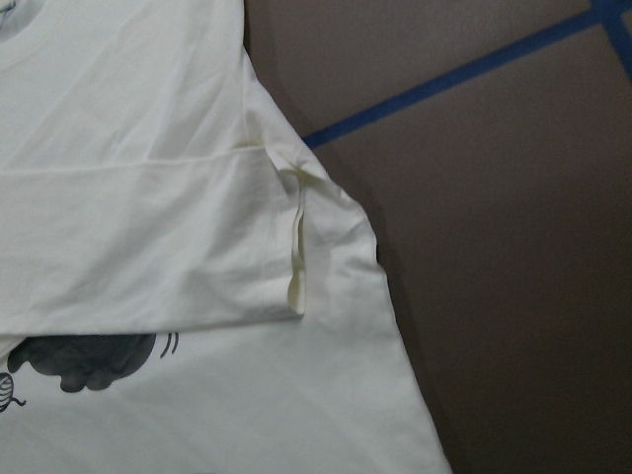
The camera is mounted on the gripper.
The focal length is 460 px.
Between the spot at pixel <179, 413> and the spot at pixel <23, 206>, the object deeper in the scene is the spot at pixel <23, 206>.
The vector from the spot at pixel <39, 421> to the spot at pixel <23, 206> has a length of 17.2 cm.
Measured from the camera, the spot at pixel <152, 325> is 32.4 cm away.
